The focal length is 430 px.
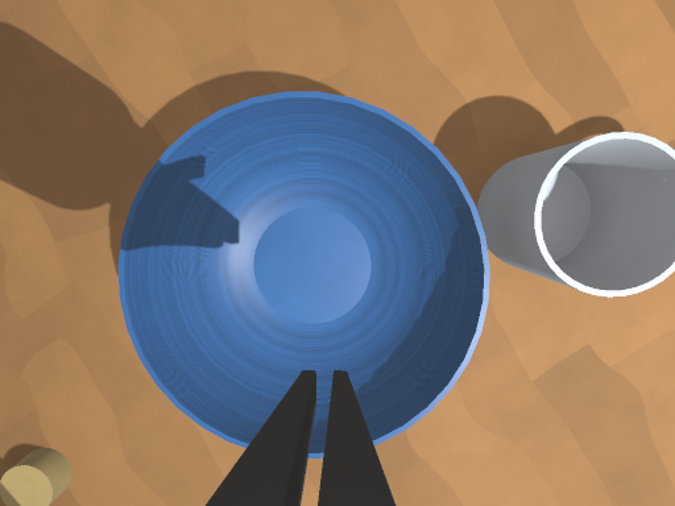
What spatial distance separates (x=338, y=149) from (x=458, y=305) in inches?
4.59

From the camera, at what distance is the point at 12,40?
0.927ft

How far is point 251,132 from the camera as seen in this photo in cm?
24.2

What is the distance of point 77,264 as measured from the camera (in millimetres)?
298

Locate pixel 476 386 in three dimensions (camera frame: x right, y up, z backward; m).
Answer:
(0.098, -0.095, -0.302)

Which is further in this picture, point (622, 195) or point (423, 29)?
point (423, 29)

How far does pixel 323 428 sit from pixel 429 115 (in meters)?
0.209

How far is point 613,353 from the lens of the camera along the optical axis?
298 mm

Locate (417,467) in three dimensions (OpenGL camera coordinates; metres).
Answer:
(0.058, -0.155, -0.310)

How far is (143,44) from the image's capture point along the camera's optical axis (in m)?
0.281

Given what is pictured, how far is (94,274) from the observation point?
0.299m

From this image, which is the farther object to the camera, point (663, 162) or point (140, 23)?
point (140, 23)

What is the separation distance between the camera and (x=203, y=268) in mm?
277

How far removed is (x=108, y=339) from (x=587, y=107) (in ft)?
1.189

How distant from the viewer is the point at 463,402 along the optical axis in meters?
0.304

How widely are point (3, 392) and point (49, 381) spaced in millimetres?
35

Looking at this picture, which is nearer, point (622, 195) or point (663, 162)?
point (663, 162)
